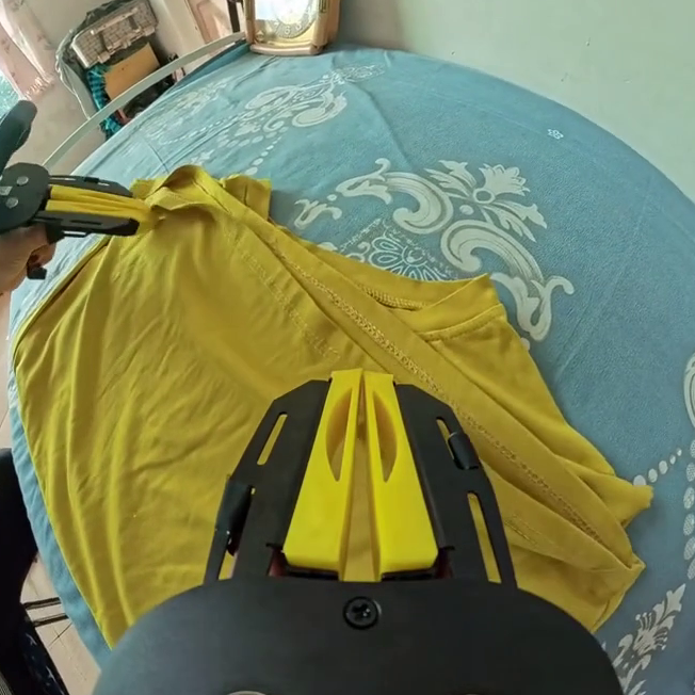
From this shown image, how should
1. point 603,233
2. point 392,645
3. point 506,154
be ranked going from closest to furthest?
point 392,645, point 603,233, point 506,154

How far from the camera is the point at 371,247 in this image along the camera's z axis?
309 mm

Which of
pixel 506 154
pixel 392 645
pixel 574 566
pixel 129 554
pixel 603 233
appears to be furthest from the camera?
pixel 506 154

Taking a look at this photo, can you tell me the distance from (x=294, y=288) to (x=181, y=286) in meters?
0.150

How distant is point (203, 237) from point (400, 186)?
24.8cm

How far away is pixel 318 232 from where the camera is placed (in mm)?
330

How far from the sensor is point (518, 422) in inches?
7.66

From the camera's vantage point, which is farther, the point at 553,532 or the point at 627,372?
the point at 627,372

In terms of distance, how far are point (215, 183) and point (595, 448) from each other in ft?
1.662

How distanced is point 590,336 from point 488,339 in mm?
119

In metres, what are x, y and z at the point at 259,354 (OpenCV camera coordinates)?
(-0.081, 0.005, 0.267)

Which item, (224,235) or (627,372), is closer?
(627,372)

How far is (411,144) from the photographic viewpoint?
371 mm

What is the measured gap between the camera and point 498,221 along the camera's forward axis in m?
0.297

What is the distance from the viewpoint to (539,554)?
0.513 feet

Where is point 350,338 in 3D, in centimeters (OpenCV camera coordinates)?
(0.2, -0.8, 25.2)

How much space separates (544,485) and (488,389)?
85 mm

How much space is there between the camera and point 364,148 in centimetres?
38.3

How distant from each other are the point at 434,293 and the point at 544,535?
0.740 ft

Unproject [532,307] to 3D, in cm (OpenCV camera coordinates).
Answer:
(17.7, -4.2, 25.4)

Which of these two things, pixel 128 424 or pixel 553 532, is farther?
pixel 128 424

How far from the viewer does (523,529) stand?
0.543 ft

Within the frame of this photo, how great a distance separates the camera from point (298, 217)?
346 mm
